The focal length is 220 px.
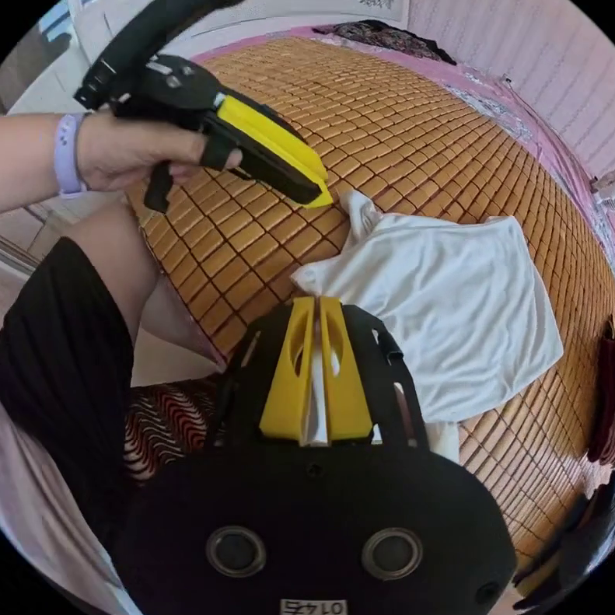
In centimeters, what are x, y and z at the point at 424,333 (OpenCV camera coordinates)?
(8.5, 1.9, 14.4)

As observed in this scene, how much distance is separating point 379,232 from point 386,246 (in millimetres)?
13

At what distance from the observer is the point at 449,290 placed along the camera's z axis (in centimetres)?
15.1

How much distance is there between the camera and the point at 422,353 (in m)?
0.142

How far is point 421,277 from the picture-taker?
0.502 ft

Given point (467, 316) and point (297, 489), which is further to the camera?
point (467, 316)

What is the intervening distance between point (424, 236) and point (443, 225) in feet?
0.096

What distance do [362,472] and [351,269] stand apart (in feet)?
0.436

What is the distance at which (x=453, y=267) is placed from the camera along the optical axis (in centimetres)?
15.4

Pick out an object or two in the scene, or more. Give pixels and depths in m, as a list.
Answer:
- white short sleeve (440, 306): 0.148 m

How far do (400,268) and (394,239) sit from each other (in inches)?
0.96

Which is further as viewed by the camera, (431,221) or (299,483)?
(431,221)

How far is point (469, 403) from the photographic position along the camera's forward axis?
0.423 feet

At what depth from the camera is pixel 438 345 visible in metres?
0.143

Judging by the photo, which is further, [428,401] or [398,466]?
[428,401]

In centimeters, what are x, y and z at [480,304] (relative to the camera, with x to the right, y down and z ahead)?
(14.2, -0.1, 14.6)

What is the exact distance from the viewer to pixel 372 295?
0.491 feet

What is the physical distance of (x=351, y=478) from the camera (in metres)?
0.043
